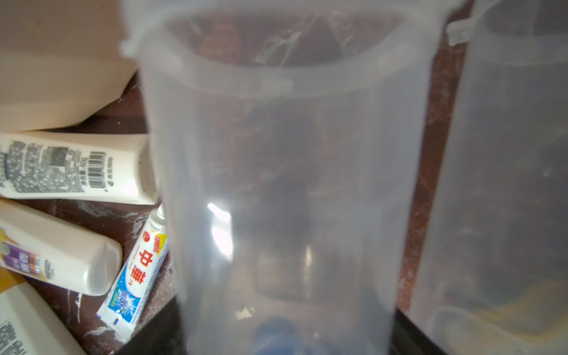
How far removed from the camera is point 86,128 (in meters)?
0.134

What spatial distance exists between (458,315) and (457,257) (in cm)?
3.4

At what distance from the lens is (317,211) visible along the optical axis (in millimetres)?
122

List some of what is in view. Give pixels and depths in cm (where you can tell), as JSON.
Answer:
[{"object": "barcode bottle", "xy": [74, 167], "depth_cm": 11.1}, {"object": "clear jar", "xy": [286, 153]}]

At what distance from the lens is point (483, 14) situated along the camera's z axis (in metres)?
0.103

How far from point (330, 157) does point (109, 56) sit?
0.127 metres

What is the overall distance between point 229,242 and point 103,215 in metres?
0.093

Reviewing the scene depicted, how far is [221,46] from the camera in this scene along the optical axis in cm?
12.1

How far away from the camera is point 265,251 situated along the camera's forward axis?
131mm

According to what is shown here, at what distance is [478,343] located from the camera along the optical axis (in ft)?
0.394

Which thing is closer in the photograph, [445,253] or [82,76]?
[82,76]

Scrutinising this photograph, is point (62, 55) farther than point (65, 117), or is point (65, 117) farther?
point (65, 117)

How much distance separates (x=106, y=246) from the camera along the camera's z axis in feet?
0.412

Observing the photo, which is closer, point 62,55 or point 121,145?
point 62,55

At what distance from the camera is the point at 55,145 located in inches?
4.39

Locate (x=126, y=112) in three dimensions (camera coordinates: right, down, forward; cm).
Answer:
(-9.8, -4.0, 13.0)

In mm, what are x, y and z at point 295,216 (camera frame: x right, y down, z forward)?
(11, 22, 127)

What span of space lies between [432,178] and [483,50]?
6.6 centimetres
